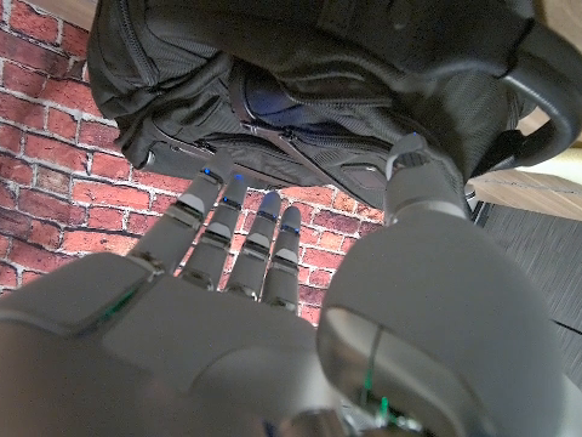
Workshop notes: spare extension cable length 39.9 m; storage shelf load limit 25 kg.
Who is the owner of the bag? The photo doesn't show who owns it, so I can't tell.
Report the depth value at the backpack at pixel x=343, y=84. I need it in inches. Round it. 5 inches
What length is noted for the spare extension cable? The spare extension cable is noted as 39.9 m long.
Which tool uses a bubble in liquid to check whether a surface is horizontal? A spirit level.
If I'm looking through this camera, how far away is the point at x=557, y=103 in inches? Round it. 5 inches
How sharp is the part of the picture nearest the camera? Somewhat blurry and soft.
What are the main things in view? A robotic hand, a black bag, a brick-patterned wall and a wooden surface.
